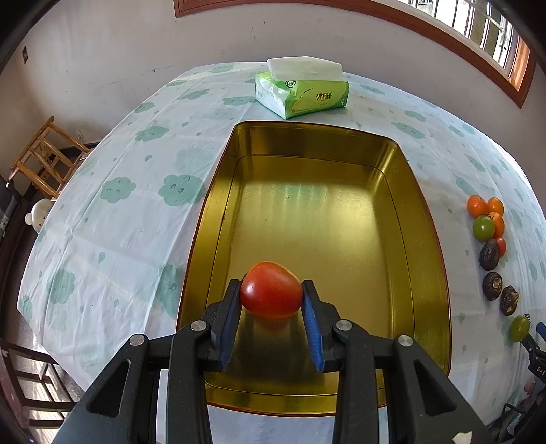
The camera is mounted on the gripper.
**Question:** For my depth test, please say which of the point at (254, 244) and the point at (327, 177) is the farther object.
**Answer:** The point at (327, 177)

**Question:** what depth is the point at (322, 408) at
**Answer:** 112 mm

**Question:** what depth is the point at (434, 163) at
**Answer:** 249 mm

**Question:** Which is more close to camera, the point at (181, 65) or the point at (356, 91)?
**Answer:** The point at (356, 91)

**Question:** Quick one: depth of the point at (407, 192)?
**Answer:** 173 mm

